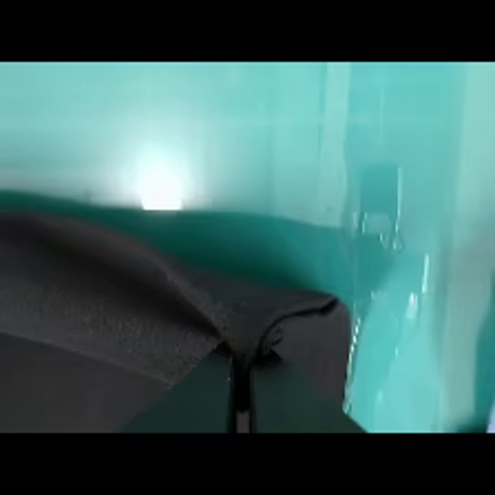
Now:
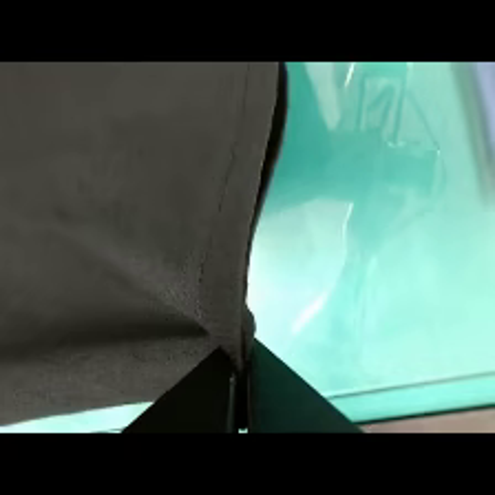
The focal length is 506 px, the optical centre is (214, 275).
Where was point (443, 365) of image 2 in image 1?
out of view
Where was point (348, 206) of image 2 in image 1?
out of view
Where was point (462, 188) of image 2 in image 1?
out of view
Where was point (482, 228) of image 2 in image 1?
out of view
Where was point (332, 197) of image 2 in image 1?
out of view
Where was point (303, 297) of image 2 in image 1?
out of view
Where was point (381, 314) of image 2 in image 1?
out of view
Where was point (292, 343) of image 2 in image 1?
out of view
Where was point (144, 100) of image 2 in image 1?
out of view
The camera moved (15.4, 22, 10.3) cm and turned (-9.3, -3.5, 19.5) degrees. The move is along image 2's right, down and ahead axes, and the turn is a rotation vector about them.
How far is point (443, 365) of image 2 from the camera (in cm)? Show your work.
Match in image 1: out of view, so can't triangulate
Depth by eye: about 32.3 cm
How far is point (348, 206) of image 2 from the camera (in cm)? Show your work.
Match in image 1: out of view, so can't triangulate
Depth by eye: about 29.7 cm
